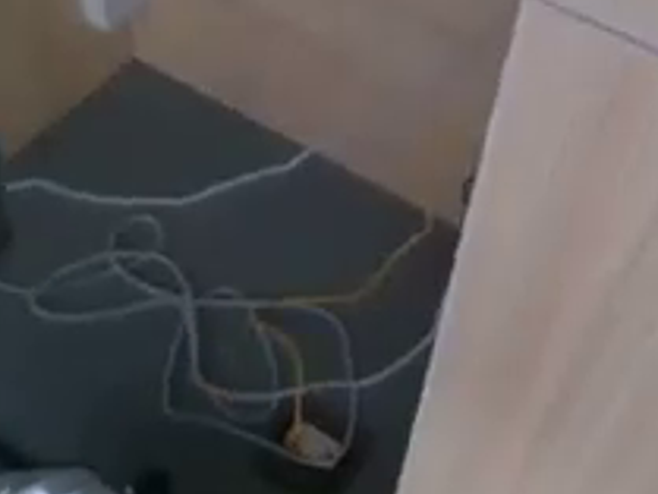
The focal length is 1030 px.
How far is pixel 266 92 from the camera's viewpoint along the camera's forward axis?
1.522 metres

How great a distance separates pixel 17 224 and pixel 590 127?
1.157 metres

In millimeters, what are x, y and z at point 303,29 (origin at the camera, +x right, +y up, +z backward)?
(-34, 292, -1367)

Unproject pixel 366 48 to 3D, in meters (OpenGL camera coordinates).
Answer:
(0.049, 0.258, -1.324)

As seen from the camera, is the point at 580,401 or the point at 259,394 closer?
the point at 580,401

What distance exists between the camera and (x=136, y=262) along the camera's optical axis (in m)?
1.421

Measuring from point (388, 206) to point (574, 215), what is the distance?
3.214 feet

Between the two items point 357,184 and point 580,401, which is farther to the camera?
point 357,184

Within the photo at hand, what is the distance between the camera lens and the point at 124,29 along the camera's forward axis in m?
1.576

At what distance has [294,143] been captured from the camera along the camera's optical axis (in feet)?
5.031

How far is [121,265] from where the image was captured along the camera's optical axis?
4.652 feet

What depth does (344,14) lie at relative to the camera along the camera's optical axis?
1.297 metres

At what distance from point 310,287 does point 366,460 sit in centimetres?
25.1

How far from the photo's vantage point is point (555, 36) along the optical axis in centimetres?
41.2

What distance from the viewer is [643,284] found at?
0.500m

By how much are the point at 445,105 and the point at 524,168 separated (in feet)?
2.763

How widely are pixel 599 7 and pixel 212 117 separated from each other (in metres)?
1.207

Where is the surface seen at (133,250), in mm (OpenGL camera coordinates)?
(-271, -4, -1433)

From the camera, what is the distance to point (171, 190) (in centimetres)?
148.5

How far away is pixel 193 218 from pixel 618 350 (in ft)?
3.192
